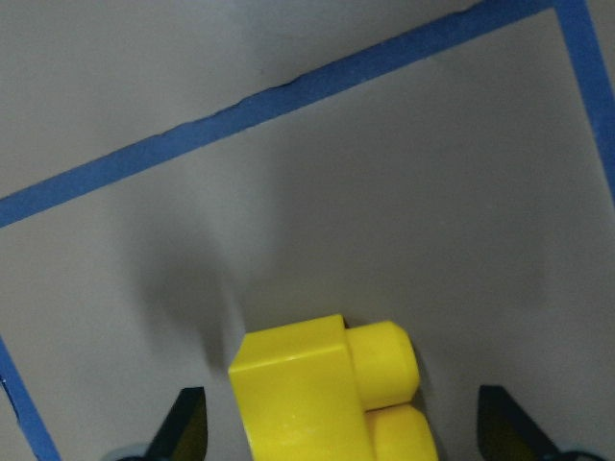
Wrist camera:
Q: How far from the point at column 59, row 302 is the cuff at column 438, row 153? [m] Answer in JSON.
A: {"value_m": null}
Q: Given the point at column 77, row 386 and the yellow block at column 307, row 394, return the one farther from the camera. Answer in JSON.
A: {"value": "point at column 77, row 386"}
